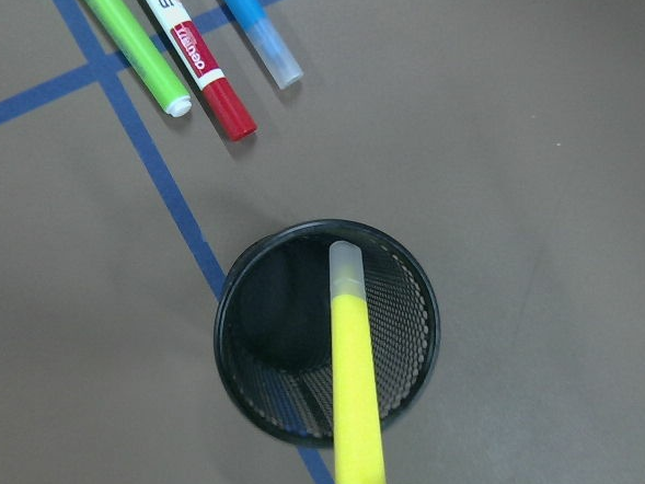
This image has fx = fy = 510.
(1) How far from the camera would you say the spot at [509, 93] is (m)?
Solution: about 0.314 metres
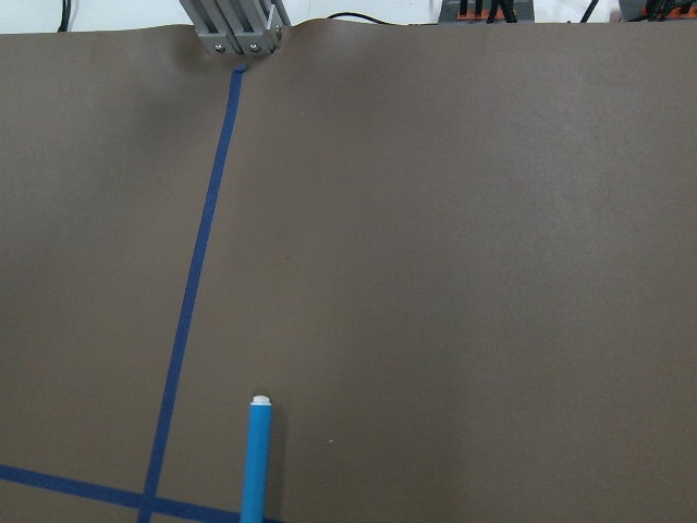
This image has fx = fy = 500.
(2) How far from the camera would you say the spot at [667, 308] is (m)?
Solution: about 0.329 metres
